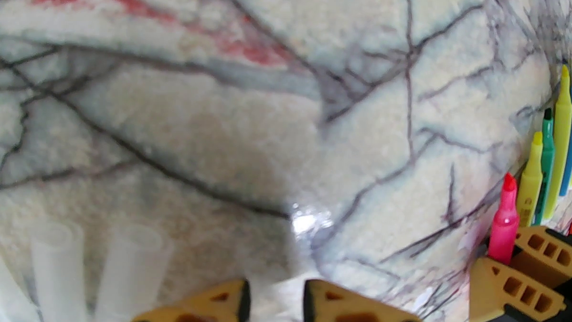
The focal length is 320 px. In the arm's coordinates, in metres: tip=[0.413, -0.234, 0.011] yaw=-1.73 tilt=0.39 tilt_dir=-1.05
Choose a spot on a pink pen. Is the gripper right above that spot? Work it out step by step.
Pink pen: at (506, 220)
Spot straight below the gripper: (259, 278)
Error right in the picture ≈ 0.117 m
Error up in the picture ≈ -0.001 m
Picture right, in the arm's axes = (cos(yaw), sin(yaw)) = (cos(-1.73), sin(-1.73)) = (-0.159, -0.987)
Picture up, in the arm's axes = (-sin(yaw), cos(yaw)) = (0.987, -0.159)
Move = error right × picture right + error up × picture up = 0.117 × (-0.159, -0.987) + (-0.001) × (0.987, -0.159) = (-0.020, -0.115) m
Goal = tip + move = (0.413, -0.234) + (-0.020, -0.115) = (0.393, -0.349) m
Distance to move = √((-0.020)² + (-0.115)²) = 0.117 m
Lined up (within 0.02 m)? 0.117 ≥ 0.02, so no
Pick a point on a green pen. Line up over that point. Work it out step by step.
Green pen: at (546, 130)
Spot straight below the gripper: (259, 278)
Error right in the picture ≈ 0.174 m
Error up in the picture ≈ 0.038 m
Picture right, in the arm's axes = (cos(yaw), sin(yaw)) = (cos(-1.73), sin(-1.73)) = (-0.159, -0.987)
Picture up, in the arm's axes = (-sin(yaw), cos(yaw)) = (0.987, -0.159)
Move = error right × picture right + error up × picture up = 0.174 × (-0.159, -0.987) + 0.038 × (0.987, -0.159) = (0.010, -0.178) m
Goal = tip + move = (0.413, -0.234) + (0.010, -0.178) = (0.423, -0.412) m
Distance to move = √(0.010² + (-0.178)²) = 0.178 m
Lined up already (within 0.02 m)? 0.178 ≥ 0.02, so no
